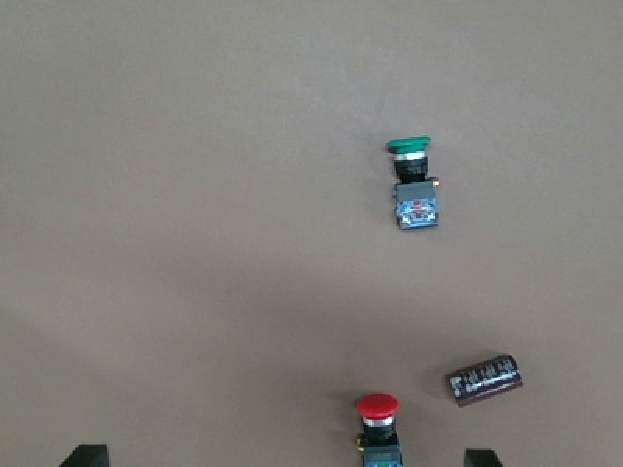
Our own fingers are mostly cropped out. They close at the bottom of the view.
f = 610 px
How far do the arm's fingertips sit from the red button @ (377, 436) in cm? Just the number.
40
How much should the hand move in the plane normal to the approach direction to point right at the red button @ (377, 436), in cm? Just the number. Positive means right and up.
(6, -16)
